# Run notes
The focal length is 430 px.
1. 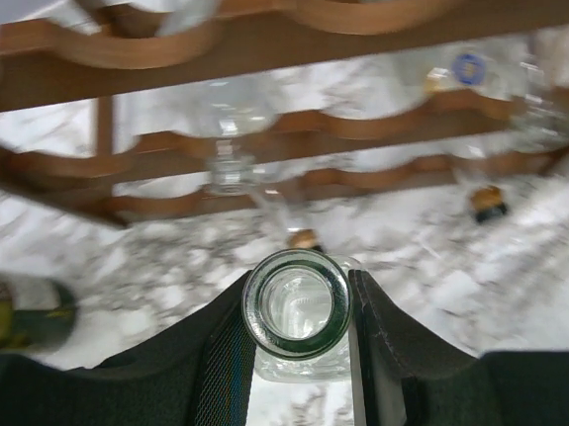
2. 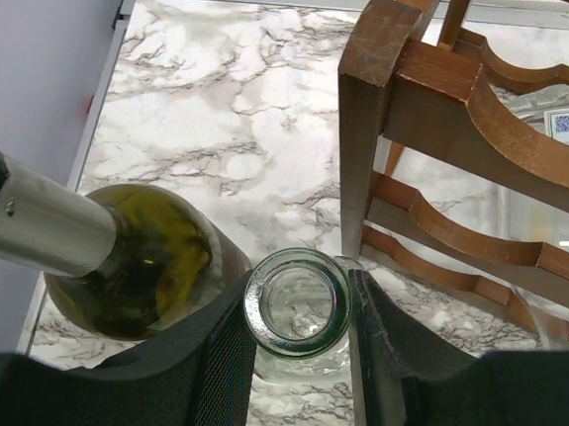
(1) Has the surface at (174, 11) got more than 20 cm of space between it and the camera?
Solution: Yep.
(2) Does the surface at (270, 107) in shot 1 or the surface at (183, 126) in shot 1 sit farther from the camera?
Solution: Of the surface at (270, 107) in shot 1 and the surface at (183, 126) in shot 1, the one farther from the camera is the surface at (183, 126) in shot 1.
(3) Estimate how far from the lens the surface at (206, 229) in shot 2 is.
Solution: The surface at (206, 229) in shot 2 lies at roughly 21.3 cm from the camera.
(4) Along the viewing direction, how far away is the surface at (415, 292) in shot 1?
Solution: From the lens, the surface at (415, 292) in shot 1 is about 37.3 cm away.
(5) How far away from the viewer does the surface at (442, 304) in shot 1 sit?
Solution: From the lens, the surface at (442, 304) in shot 1 is about 36.6 cm away.
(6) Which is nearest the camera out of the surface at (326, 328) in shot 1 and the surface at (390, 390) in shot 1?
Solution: Of the two, the surface at (326, 328) in shot 1 and the surface at (390, 390) in shot 1, the one nearest the camera is the surface at (390, 390) in shot 1.
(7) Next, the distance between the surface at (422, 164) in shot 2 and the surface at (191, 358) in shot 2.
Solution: The distance of the surface at (422, 164) in shot 2 from the surface at (191, 358) in shot 2 is about 35.0 cm.
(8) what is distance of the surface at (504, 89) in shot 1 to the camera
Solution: The surface at (504, 89) in shot 1 appears at a camera distance of 25.2 cm.
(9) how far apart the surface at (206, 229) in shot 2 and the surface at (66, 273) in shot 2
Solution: From the surface at (206, 229) in shot 2 to the surface at (66, 273) in shot 2 it is 7.0 cm.
